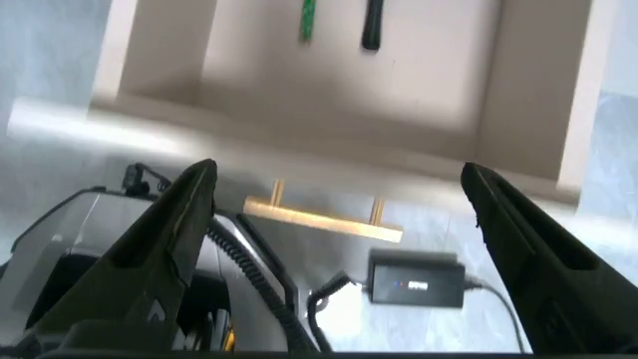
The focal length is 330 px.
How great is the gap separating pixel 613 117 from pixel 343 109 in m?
0.760

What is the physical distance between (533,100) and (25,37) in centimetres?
100.9

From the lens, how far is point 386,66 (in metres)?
0.397

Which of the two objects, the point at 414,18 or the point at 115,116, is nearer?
the point at 115,116

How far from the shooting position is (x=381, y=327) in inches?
29.14

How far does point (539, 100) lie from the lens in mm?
272

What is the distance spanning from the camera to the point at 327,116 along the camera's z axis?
391 mm

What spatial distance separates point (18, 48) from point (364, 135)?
858mm

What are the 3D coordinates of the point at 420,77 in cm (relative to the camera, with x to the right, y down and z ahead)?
(12.5, -12.3, 39.6)

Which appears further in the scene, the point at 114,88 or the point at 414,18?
the point at 414,18

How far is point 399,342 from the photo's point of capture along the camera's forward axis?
74.2cm

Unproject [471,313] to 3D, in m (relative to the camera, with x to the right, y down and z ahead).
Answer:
(0.346, 0.306, 0.731)

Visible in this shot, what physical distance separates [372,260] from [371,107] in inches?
16.90

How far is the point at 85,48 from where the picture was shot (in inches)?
29.39

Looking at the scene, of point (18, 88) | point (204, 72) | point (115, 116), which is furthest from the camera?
point (18, 88)

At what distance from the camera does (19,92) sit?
740 millimetres

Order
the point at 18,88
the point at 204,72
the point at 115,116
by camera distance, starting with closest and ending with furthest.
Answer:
the point at 115,116 < the point at 204,72 < the point at 18,88

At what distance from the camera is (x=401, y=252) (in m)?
0.734

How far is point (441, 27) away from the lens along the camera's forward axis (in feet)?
1.293

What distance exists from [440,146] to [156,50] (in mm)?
311

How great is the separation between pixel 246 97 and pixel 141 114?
168mm

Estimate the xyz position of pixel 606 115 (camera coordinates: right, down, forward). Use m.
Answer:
(0.673, -0.147, 0.753)
